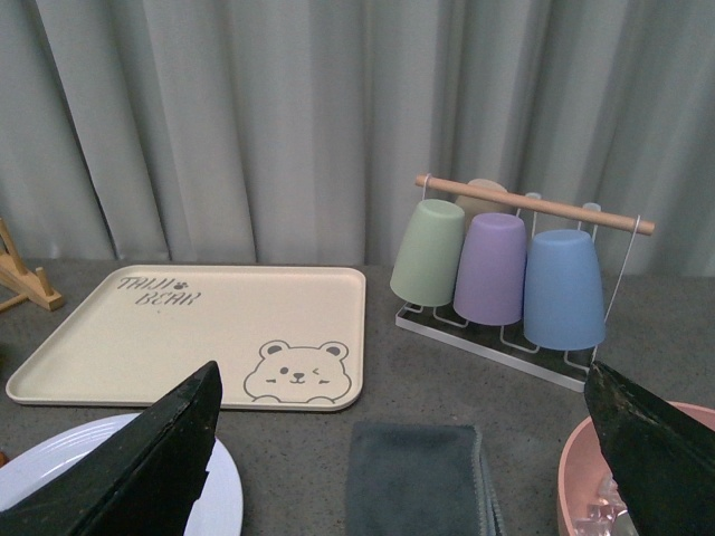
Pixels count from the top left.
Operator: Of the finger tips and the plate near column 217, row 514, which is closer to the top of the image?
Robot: The finger tips are closer to the top edge than the plate near column 217, row 514.
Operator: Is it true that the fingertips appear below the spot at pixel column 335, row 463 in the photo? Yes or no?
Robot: No.
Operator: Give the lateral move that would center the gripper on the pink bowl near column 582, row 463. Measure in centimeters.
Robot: For the pink bowl near column 582, row 463: 15.9 cm right.
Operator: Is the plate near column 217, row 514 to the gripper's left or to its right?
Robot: Left.
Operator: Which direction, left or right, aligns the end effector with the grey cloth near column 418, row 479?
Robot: right
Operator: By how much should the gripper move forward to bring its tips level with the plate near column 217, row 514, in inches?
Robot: 4.9 in forward.
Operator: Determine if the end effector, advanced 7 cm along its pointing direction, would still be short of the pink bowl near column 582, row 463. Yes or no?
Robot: yes
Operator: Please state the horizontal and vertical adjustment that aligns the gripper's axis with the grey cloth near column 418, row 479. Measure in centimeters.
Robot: It's 4.3 cm right and 27.3 cm down in the gripper's frame.
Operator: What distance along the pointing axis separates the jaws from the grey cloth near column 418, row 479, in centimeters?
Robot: Close to 16.4 cm.
